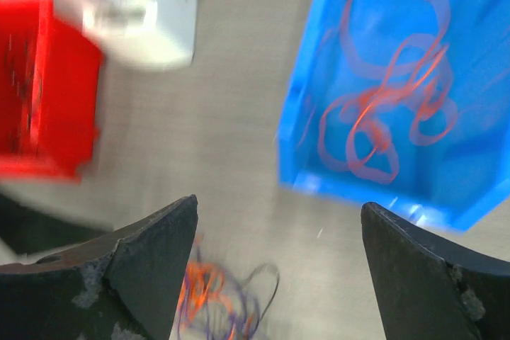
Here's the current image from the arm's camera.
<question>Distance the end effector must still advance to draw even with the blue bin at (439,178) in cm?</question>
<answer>8.8 centimeters</answer>
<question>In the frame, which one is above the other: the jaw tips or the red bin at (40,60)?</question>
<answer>the red bin at (40,60)</answer>
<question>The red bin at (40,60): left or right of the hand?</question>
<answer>left</answer>
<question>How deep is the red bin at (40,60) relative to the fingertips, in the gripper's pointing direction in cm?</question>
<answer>17.7 centimeters</answer>
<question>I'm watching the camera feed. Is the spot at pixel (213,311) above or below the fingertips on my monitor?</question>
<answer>below</answer>
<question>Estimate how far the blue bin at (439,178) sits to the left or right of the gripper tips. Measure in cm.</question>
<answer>right 14.3 centimeters</answer>
